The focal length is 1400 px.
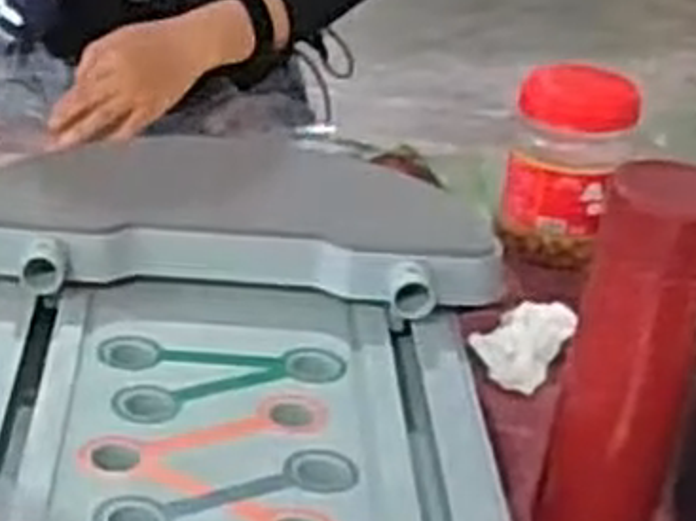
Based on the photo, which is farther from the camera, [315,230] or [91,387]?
[315,230]

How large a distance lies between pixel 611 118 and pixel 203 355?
18.35 inches

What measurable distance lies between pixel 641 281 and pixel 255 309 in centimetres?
26.1

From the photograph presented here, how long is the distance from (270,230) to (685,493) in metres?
0.302

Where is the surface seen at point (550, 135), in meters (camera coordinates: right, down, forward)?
(0.156, -0.097, 1.142)

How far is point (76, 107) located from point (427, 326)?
1.717ft

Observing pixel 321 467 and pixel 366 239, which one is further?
pixel 366 239

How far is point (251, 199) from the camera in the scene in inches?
36.98

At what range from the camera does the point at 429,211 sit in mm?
914

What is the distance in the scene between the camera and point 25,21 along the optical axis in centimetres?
129.9

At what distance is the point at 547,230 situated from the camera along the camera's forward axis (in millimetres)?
1134

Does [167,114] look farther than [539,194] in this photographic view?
Yes

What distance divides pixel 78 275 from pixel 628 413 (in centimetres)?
34.3

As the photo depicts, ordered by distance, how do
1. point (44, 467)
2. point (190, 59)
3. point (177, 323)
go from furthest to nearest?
1. point (190, 59)
2. point (177, 323)
3. point (44, 467)

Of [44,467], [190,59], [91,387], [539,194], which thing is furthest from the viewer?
[190,59]

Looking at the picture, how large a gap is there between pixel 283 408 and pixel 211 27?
612 mm

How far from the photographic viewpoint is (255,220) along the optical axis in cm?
93.1

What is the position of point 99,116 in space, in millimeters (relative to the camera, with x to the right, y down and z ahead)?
(-228, -134, 1286)

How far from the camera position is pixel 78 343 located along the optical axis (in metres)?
0.836

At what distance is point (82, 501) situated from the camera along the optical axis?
27.00 inches

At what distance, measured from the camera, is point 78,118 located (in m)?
1.286

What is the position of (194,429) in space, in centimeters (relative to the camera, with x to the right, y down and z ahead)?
(-8.4, 9.3, 76.8)

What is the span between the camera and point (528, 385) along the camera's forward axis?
0.978 metres
